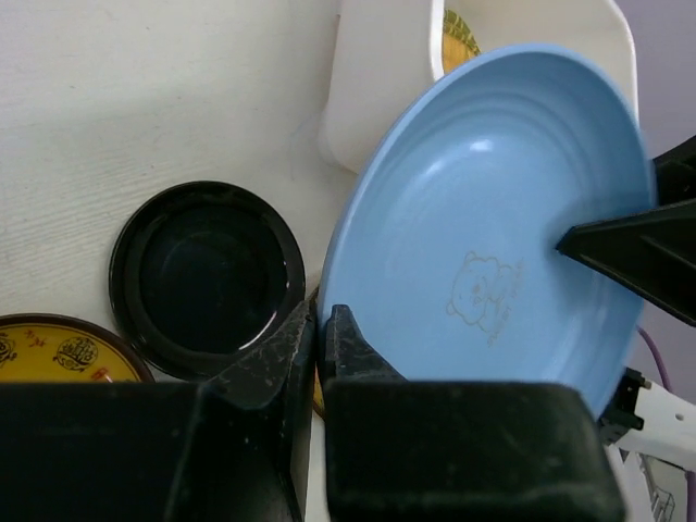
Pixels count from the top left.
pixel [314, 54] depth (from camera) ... 0.42 m
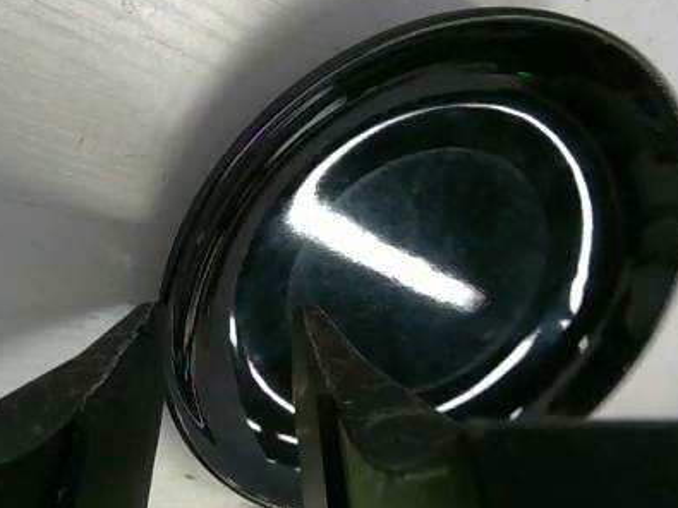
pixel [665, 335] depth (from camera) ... 0.36 m
